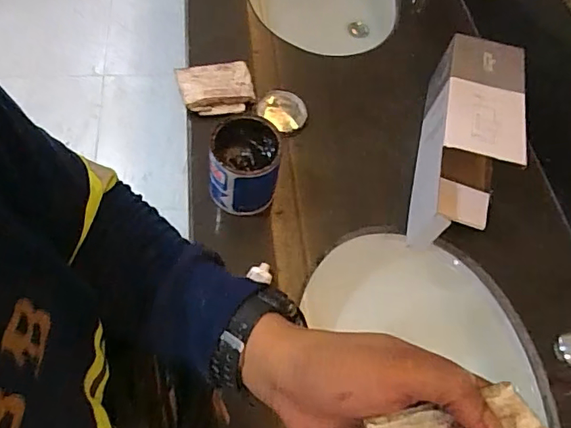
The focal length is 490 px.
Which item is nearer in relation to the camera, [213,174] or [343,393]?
[343,393]

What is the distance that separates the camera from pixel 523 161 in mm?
693

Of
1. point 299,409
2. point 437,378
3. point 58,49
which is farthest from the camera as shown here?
point 58,49

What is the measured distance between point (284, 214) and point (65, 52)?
1.636m

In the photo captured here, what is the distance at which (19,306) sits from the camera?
23.0cm

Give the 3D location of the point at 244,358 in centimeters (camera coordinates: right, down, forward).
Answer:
(-2.7, 8.9, 31.7)

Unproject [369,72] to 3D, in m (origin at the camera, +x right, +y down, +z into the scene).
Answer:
(0.160, -0.277, 0.943)

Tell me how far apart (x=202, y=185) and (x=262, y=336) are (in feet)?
1.784

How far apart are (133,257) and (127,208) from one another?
0.059 metres

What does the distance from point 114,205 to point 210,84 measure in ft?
1.631

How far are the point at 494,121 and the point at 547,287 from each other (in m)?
0.286

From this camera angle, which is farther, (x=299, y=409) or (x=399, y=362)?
(x=299, y=409)

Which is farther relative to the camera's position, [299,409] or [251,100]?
[251,100]

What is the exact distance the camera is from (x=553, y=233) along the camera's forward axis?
849 mm

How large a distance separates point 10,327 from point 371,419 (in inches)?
7.49

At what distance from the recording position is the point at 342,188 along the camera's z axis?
0.811 metres

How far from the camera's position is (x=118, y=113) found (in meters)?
1.937

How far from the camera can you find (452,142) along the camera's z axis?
2.315ft

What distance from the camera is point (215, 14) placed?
40.54 inches

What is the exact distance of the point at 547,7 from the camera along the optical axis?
1.053m

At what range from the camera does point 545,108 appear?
91.5 cm

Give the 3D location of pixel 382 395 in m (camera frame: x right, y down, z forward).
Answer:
(0.048, 0.092, 0.269)

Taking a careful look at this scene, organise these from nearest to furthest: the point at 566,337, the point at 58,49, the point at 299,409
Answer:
the point at 299,409 < the point at 566,337 < the point at 58,49
